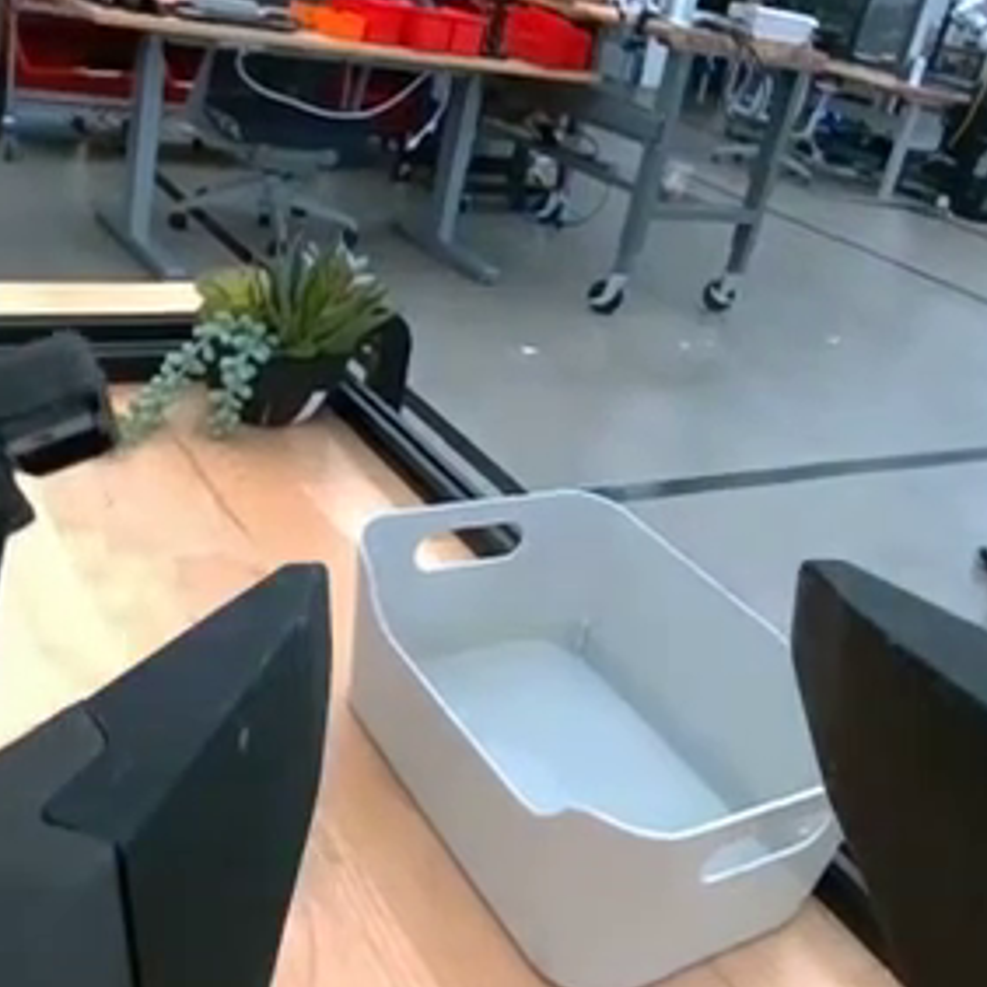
(1) How much is the width of the basket @ (572, 740)?
Solution: Just about 6.0 inches.
(2) Which is the more distant of the plant @ (271, 334) and the basket @ (572, 740)?
Solution: I'd go with the plant.
